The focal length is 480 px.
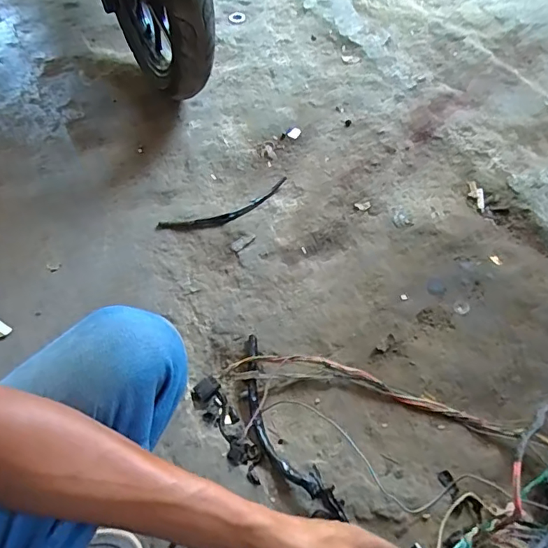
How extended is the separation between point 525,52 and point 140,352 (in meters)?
1.305

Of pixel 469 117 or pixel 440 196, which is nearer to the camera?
pixel 440 196

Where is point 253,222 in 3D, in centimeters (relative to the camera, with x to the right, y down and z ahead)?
(-4.2, -10.1, 93.6)

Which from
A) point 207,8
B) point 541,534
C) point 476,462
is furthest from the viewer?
point 207,8

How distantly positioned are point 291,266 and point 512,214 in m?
0.447

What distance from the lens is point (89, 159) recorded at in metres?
1.009

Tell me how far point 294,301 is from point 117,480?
535 millimetres

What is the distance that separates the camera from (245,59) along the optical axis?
1.198 m

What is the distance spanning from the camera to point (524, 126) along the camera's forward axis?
1.115 meters

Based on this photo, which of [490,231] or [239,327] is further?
[490,231]

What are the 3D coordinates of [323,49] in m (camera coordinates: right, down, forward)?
(0.126, -0.573, 1.229)

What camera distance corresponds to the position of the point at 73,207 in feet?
3.097

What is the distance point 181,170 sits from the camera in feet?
3.278

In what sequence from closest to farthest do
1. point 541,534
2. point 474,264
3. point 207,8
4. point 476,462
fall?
1. point 541,534
2. point 476,462
3. point 207,8
4. point 474,264

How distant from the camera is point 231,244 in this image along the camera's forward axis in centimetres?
90.8

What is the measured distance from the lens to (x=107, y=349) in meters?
0.395

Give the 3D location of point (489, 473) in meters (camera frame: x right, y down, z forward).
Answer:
(0.302, 0.281, 0.713)

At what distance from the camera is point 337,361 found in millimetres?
790

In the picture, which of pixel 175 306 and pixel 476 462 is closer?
pixel 476 462

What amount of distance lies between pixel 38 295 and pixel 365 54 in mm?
944

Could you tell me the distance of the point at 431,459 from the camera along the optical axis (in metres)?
0.726

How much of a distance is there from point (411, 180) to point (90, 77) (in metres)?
0.796

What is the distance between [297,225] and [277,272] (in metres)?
0.121
